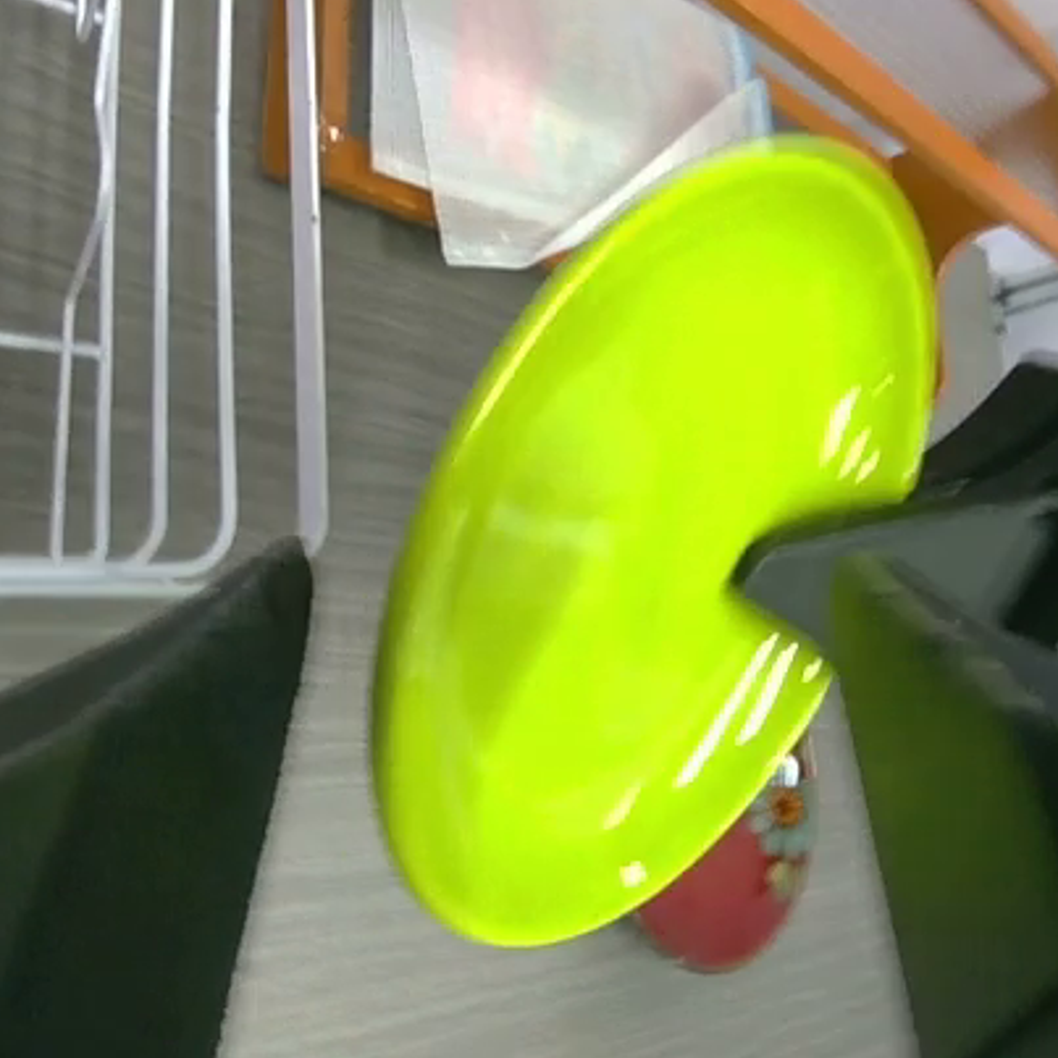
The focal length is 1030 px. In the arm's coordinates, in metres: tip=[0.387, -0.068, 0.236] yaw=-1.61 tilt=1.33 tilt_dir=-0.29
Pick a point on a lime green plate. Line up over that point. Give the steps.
Lime green plate: at (712, 379)
Going straight down, the gripper lands at: (490, 583)
Gap right in the picture ≈ 0.039 m
Gap up in the picture ≈ 0.042 m
Picture right, in the arm's axes = (cos(yaw), sin(yaw)) = (cos(-1.61), sin(-1.61)) = (-0.039, -0.999)
Picture up, in the arm's axes = (-sin(yaw), cos(yaw)) = (0.999, -0.039)
Move = gap right * picture right + gap up * picture up = 0.039 * (-0.039, -0.999) + 0.042 * (0.999, -0.039) = (0.040, -0.041) m
New position = tip + move = (0.387, -0.068) + (0.040, -0.041) = (0.427, -0.109) m
Distance to move = sqrt(0.040^2 + (-0.041)^2) = 0.057 m
Lined up before moving (within 0.02 m)? 0.057 >= 0.02, so no
